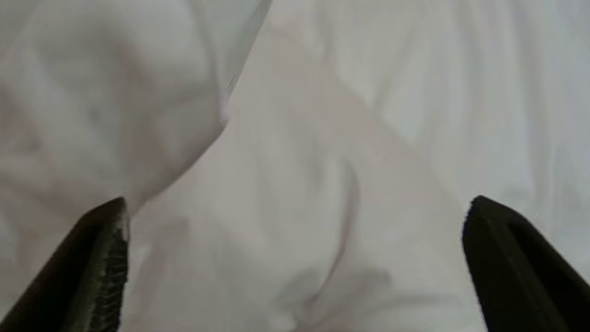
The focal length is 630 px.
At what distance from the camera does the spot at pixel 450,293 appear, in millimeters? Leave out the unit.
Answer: 294
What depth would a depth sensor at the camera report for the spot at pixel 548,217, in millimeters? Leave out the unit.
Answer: 427
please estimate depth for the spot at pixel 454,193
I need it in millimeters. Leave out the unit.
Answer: 411
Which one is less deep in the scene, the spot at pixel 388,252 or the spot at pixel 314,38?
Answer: spot at pixel 388,252
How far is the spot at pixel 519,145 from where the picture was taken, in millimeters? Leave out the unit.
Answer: 436
